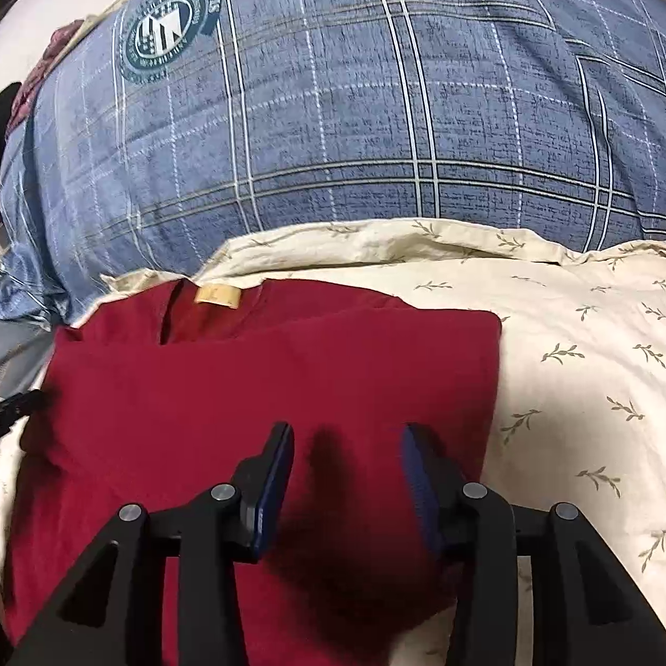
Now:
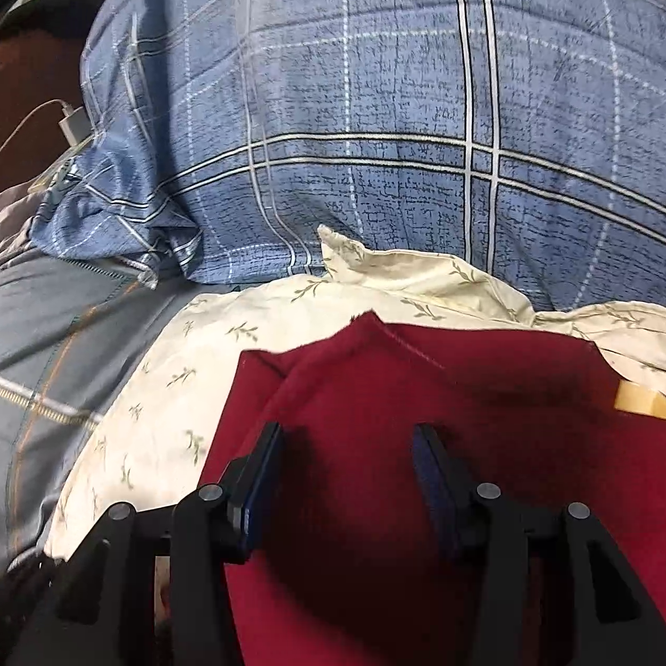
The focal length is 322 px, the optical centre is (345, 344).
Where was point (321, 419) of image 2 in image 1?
[81, 342]
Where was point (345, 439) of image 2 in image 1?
[84, 345]
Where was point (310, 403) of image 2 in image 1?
[80, 339]
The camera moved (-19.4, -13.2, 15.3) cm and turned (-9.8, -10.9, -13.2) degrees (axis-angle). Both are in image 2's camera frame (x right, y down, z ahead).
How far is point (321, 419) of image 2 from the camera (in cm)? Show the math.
In image 1: (81, 342)
Lens distortion: too large to triangulate
Depth ≈ 12.6 cm
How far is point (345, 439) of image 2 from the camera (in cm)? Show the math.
In image 1: (84, 345)
Lens distortion: too large to triangulate
Depth ≈ 11.9 cm
